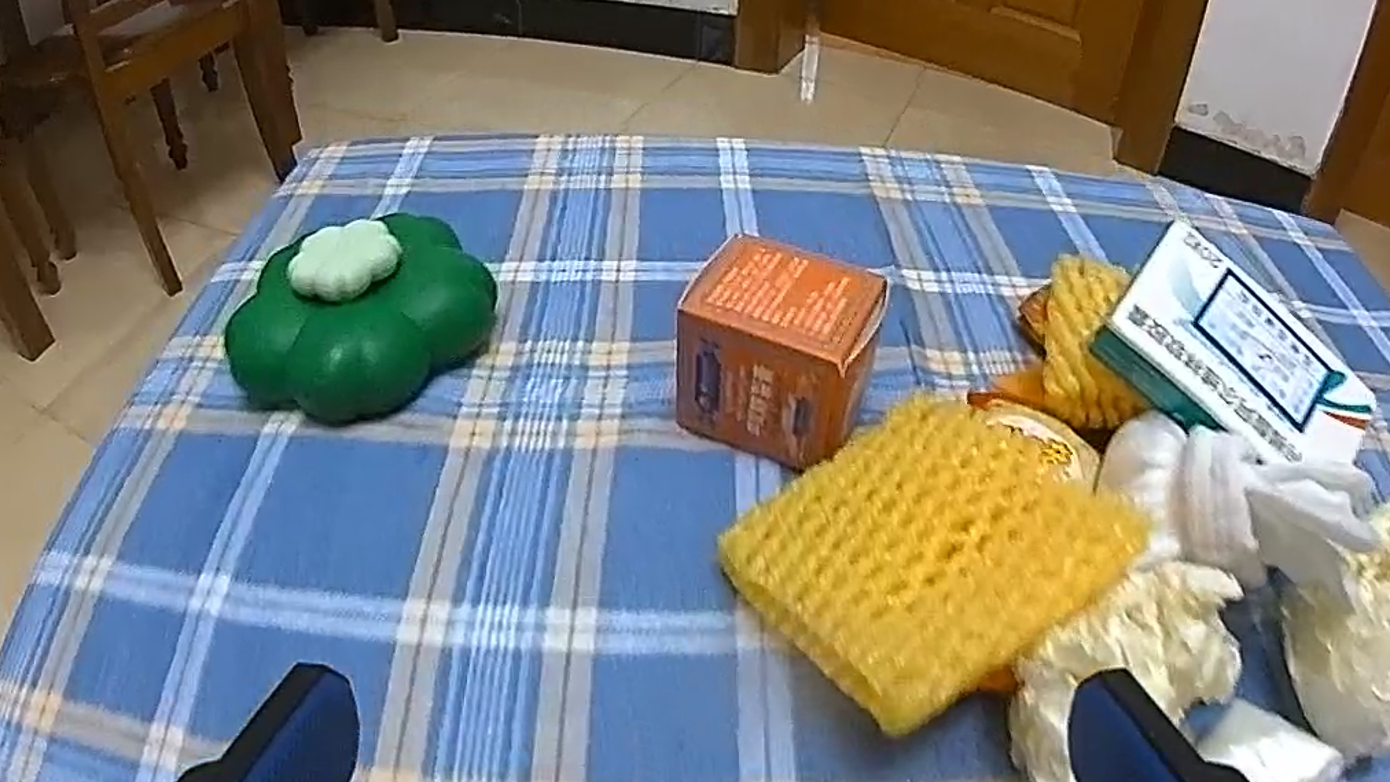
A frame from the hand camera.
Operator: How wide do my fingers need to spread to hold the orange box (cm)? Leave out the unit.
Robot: 5.3
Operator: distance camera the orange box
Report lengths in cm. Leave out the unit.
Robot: 21.9
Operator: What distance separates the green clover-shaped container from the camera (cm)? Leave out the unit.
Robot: 23.9
